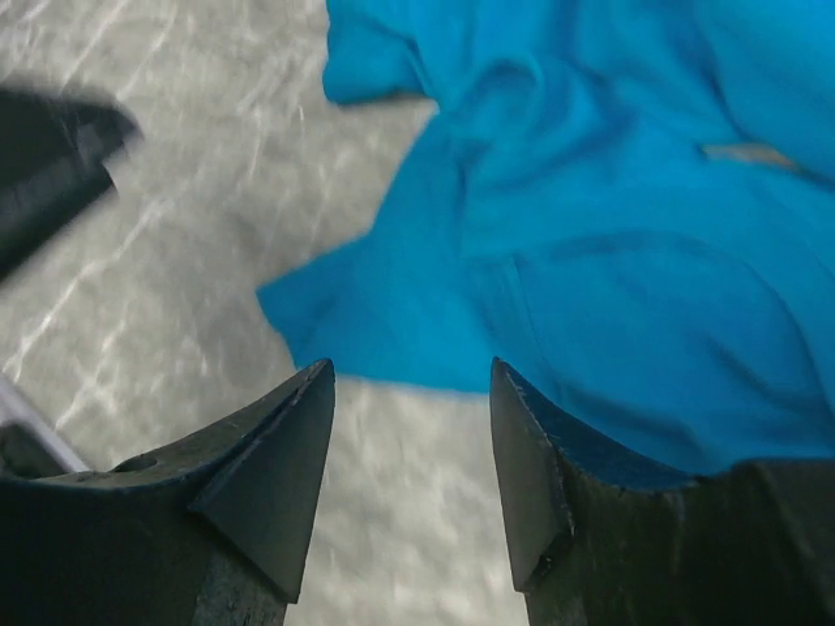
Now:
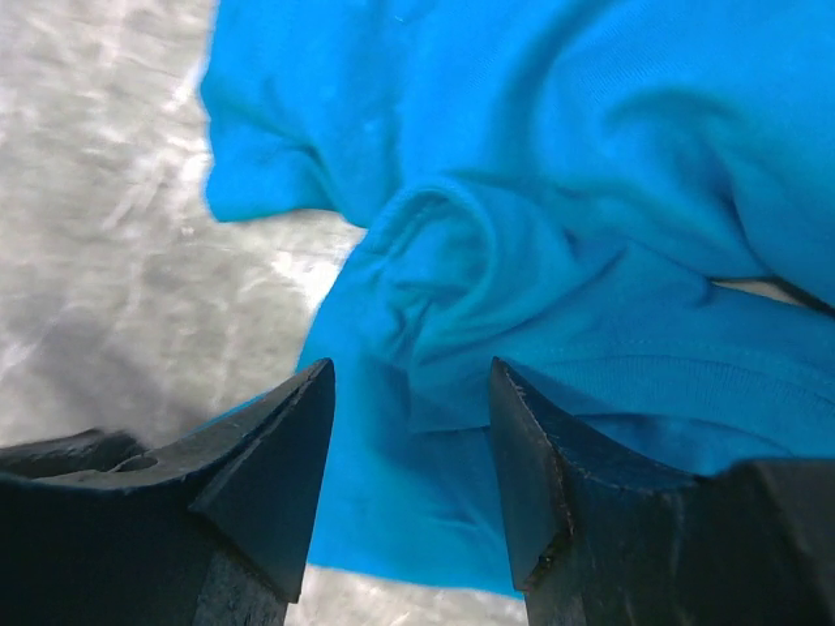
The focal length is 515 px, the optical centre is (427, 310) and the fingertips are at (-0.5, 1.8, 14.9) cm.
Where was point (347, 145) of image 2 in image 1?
[437, 34]
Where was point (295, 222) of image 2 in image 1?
[388, 104]
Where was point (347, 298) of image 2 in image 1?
[424, 156]
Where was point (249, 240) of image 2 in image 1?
[351, 118]
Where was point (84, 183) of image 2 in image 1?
[224, 74]
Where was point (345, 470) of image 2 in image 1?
[405, 297]
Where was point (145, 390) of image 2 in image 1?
[251, 239]
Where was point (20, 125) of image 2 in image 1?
[179, 29]
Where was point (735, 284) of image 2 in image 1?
[717, 147]
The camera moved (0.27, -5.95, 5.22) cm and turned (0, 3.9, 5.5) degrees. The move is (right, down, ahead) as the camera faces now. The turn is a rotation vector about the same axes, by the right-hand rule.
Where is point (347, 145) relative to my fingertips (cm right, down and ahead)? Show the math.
In image 1: (437, 34)
Lens distortion: small
With the camera's turn undone = (437, 34) rotated by (0, -3.9, -5.5) degrees = (375, 35)
Disparity in y = 35 - 145 = -110 px
Pixels from centre = 35 - 310 = -275 px
Depth = (focal length · move down - pixels from centre · move ahead) / disparity = (515 · (-5.95) - (-275) · 5.22) / (-110) = (-3064.25 - (-1435.5)) / (-110) = -1628.75 / (-110) = 14.8 cm
Right of the camera = (x - centre x) · depth / focal length = (347 - 427) · 14.8 / 515 = -2.3 cm
Down from the camera = (y - centre y) · depth / focal length = (145 - 310) · 14.8 / 515 = -4.7 cm
Offset = (right, down, depth) - fingertips = (-2.3, -4.7, 14.8) - (-0.5, 1.8, 14.9) = (-1.8, -6.5, -0.1) cm
Between the fingers? no
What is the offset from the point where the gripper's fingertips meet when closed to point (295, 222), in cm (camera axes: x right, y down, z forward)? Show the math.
In image 1: (388, 104)
Lens distortion: small
With the camera's turn undone = (388, 104) rotated by (0, -3.9, -5.5) degrees = (333, 109)
Disparity in y = 109 - 222 = -113 px
Pixels from centre = 109 - 310 = -201 px
Depth = (focal length · move down - pixels from centre · move ahead) / disparity = (515 · (-5.95) - (-201) · 5.22) / (-113) = (-3064.25 - (-1049.22)) / (-113) = -2015.03 / (-113) = 17.8 cm
Right of the camera = (x - centre x) · depth / focal length = (295 - 427) · 17.8 / 515 = -4.6 cm
Down from the camera = (y - centre y) · depth / focal length = (222 - 310) · 17.8 / 515 = -3.0 cm
Offset = (right, down, depth) - fingertips = (-4.6, -3.0, 17.8) - (-0.5, 1.8, 14.9) = (-4.1, -4.8, 2.9) cm
Between the fingers? no
